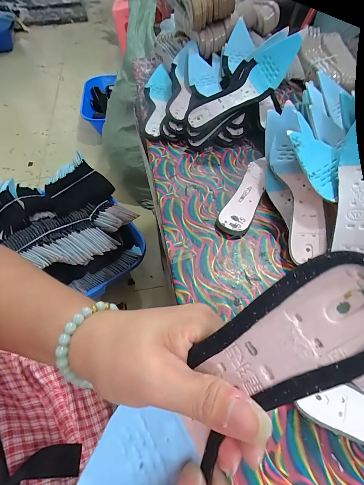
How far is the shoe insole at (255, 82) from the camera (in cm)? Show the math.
Opposite edges: (197, 128), (304, 31)
Physical size ≈ 26.2 cm
Size in pixels = √((304 - 197)² + (128 - 31)²) = 144 px
Focal length ≈ 270 px
Distance = focal length × physical size / size in pixels = 270 × 26.2 / 144 = 49.1 cm
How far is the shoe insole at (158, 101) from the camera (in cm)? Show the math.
Opposite edges: (159, 65), (155, 140)
Physical size ≈ 16.3 cm
Size in pixels = √((159 - 155)² + (140 - 65)²) = 75 px
Distance = focal length × physical size / size in pixels = 270 × 16.3 / 75 = 58.7 cm
